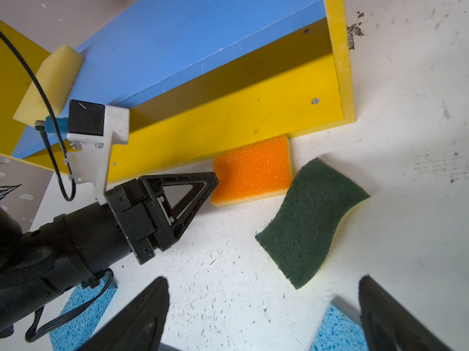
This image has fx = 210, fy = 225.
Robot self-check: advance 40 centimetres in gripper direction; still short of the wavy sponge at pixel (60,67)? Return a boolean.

false

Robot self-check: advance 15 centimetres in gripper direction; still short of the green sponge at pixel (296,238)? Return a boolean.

false

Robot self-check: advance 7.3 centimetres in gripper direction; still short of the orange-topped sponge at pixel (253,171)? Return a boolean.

true

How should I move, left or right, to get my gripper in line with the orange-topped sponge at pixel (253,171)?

left

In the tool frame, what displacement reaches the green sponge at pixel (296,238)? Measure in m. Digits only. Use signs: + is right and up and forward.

(0.03, -0.06, 0.10)

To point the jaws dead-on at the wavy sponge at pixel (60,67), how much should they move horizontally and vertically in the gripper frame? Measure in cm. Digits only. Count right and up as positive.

(-30, 8)

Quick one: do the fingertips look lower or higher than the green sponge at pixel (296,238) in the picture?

lower

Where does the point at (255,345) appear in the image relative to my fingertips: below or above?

below

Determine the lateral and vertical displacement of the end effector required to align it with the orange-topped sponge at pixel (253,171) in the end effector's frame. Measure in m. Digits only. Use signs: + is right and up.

(-0.01, -0.03)

